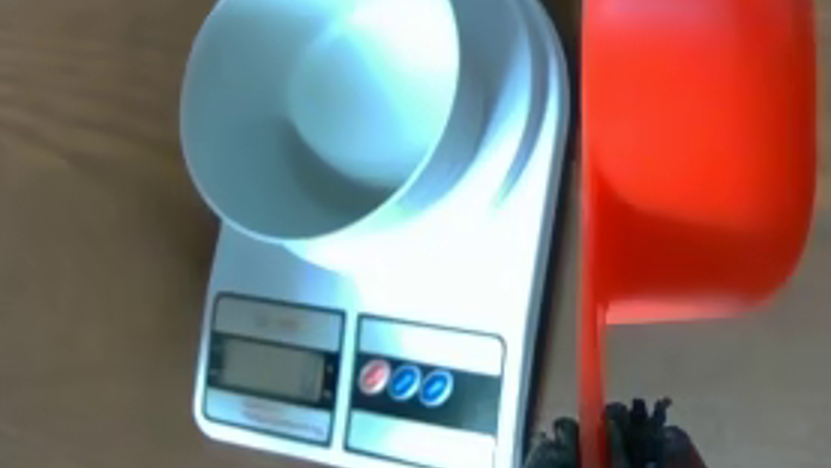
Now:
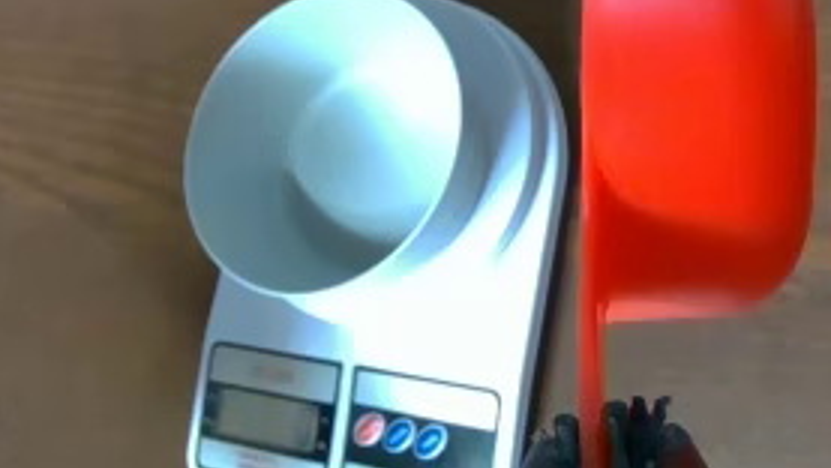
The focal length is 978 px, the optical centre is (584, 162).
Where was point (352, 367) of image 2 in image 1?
[356, 315]
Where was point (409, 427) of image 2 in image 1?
[414, 374]
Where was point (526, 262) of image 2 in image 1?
[528, 208]
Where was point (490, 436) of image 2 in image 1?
[496, 381]
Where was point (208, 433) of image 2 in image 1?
[214, 384]
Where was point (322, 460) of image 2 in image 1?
[328, 408]
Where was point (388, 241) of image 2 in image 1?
[386, 187]
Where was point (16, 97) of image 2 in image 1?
[12, 53]
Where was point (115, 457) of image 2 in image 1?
[123, 410]
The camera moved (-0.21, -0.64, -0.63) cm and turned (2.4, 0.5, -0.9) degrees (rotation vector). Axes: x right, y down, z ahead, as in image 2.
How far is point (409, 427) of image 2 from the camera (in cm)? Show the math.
Match in image 1: (414, 374)
Lens distortion: small
Without the rotation = (414, 374) rotated by (-2.4, -0.5, 0.9) degrees = (400, 415)
Disparity in y = 415 - 427 = -12 px
Pixels from centre = 415 - 162 = 253 px
Depth = (focal length * move down - pixels from centre * move ahead) / disparity = (978 * (-0.64) - 253 * (-0.63)) / (-12) = (-625.92 - (-159.39)) / (-12) = -466.53 / (-12) = 38.9 cm
